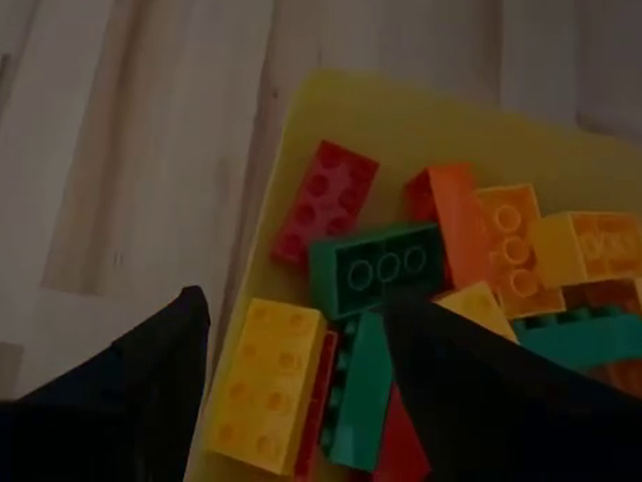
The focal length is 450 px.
Using the usual image convention with the origin at the top-left corner, which has a greater row index: the yellow brick at (271, 376) or the red block at (338, 179)? the yellow brick
Seen from the camera, does reaching the yellow brick at (271, 376) from its right put the hand between the green block at (385, 259) and the yellow brick at (271, 376)? yes
